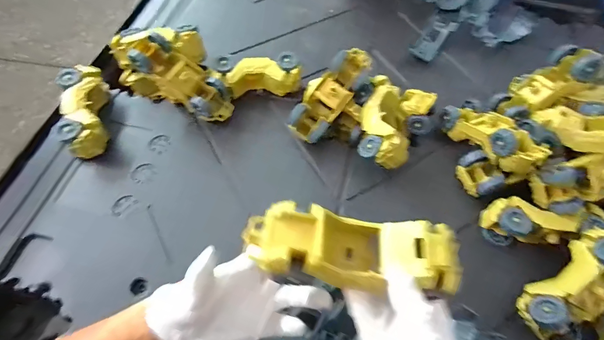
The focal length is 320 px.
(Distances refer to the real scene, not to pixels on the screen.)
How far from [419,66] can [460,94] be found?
0.095 metres

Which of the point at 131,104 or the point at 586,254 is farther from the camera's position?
the point at 131,104

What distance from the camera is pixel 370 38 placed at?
2.255ft

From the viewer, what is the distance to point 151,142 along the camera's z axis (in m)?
0.554

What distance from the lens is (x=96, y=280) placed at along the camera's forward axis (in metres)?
0.462

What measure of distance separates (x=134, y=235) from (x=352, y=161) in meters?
0.364

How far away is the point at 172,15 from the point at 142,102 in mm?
237

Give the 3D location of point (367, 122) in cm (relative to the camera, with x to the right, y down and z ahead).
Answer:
(10.6, -7.7, 52.2)

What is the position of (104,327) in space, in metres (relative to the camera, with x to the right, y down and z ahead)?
(-0.180, 0.143, 0.295)

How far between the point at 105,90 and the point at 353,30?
1.668 ft

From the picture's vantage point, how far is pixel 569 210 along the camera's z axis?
0.458 metres

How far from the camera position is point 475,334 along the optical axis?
1.292 feet

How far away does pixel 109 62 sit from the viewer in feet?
2.262

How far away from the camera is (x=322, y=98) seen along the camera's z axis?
0.526 m

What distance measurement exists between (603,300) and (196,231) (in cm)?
54.5

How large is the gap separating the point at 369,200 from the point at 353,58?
0.786 ft

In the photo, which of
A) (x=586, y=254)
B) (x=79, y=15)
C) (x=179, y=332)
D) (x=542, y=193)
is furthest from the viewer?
(x=79, y=15)

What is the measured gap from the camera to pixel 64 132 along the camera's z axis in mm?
508

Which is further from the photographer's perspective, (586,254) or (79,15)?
(79,15)

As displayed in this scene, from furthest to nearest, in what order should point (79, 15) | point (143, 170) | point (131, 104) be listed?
point (79, 15) → point (131, 104) → point (143, 170)

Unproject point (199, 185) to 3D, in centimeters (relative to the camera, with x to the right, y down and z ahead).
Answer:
(-16.5, 2.5, 52.4)

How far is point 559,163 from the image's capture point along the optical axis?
1.546 ft

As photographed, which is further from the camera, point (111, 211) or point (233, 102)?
point (233, 102)
